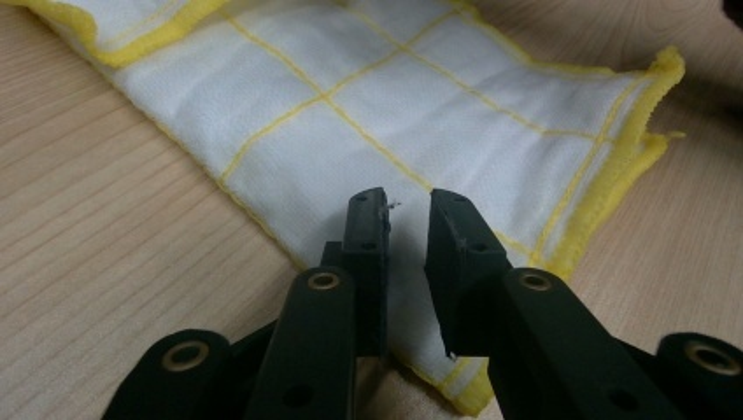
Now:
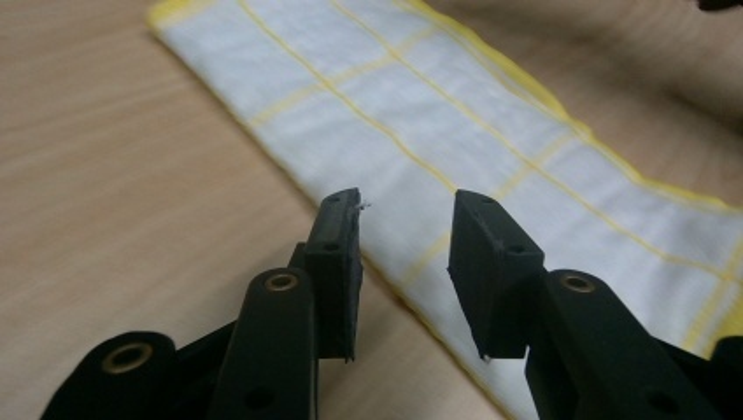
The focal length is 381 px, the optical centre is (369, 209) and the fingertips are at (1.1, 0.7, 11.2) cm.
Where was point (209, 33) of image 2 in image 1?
out of view
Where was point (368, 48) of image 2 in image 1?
out of view
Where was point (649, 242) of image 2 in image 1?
[528, 118]
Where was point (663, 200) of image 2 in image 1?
[549, 77]
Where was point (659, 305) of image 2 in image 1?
[531, 178]
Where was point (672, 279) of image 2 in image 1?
[546, 151]
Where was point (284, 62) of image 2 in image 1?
out of view
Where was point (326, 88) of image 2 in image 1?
out of view
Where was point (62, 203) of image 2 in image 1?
out of view
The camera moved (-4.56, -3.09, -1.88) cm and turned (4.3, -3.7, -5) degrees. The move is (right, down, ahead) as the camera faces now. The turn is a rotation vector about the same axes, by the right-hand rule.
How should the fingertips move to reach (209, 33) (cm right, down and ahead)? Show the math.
In image 1: out of view, so can't triangulate
Estimated depth ~ 18.3 cm
Right of the camera ~ -7.8 cm
Down from the camera ~ -8.6 cm
Offset = (right, down, depth) - fingertips = (-7.8, -8.6, 18.3) - (1.1, 0.7, 11.2) = (-8.9, -9.3, 7.1) cm
Would the fingertips close on that exact spot? no
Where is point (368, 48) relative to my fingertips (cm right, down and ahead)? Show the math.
In image 1: out of view, so can't triangulate
Estimated depth ~ 19.9 cm
Right of the camera = (x - centre x) * depth / focal length = (368 - 369) * 19.9 / 381 = -0.1 cm
Down from the camera = (y - centre y) * depth / focal length = (48 - 209) * 19.9 / 381 = -8.4 cm
Offset = (right, down, depth) - fingertips = (-0.1, -8.4, 19.9) - (1.1, 0.7, 11.2) = (-1.2, -9.1, 8.7) cm
Would the fingertips close on that exact spot? no
